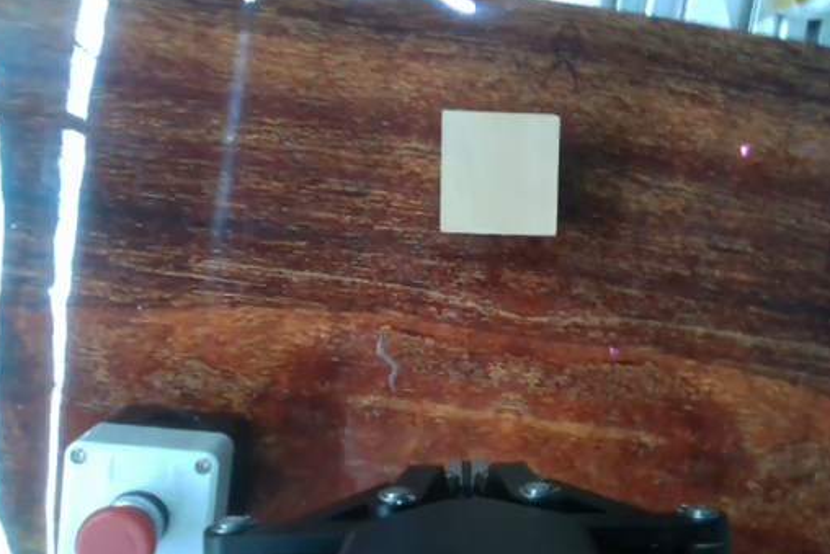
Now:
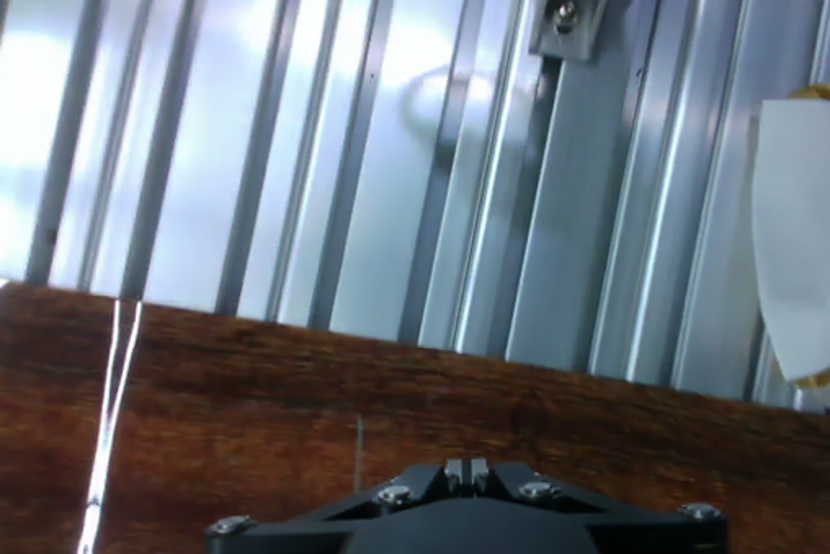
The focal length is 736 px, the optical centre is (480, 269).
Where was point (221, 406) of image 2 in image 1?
[327, 33]
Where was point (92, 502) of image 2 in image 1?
[234, 107]
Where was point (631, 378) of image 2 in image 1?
[650, 10]
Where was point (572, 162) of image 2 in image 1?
out of view
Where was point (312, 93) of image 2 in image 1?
out of view
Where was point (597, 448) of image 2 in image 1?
[621, 68]
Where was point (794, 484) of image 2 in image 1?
[780, 96]
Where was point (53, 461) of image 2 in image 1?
[203, 75]
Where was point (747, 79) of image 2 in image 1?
out of view
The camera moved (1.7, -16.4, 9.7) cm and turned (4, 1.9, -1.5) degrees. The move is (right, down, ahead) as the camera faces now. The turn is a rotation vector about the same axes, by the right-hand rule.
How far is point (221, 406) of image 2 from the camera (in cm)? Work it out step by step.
Same point in image 1: (327, 33)
Lens distortion: small
Without the rotation = (327, 33) rotated by (-4, -1.9, 1.5) degrees = (310, 83)
Disparity in y = 83 − 406 = -323 px
Pixels from centre = 83 − 269 = -186 px
Depth = (focal length × move down − pixels from centre × move ahead) ÷ disparity = (736 × (-16.4) − (-186) × 9.7) ÷ (-323) = (-12070.4 − (-1804.2)) ÷ (-323) = -10266.2 ÷ (-323) = 31.8 cm
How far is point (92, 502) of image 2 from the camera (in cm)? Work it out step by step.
Same point in image 1: (234, 107)
Lens distortion: small
Without the rotation = (234, 107) rotated by (-4, -1.9, 1.5) degrees = (214, 152)
Disparity in y = 152 − 502 = -350 px
Pixels from centre = 152 − 269 = -117 px
Depth = (focal length × move down − pixels from centre × move ahead) ÷ disparity = (736 × (-16.4) − (-117) × 9.7) ÷ (-350) = (-12070.4 − (-1134.9)) ÷ (-350) = -10935.5 ÷ (-350) = 31.2 cm
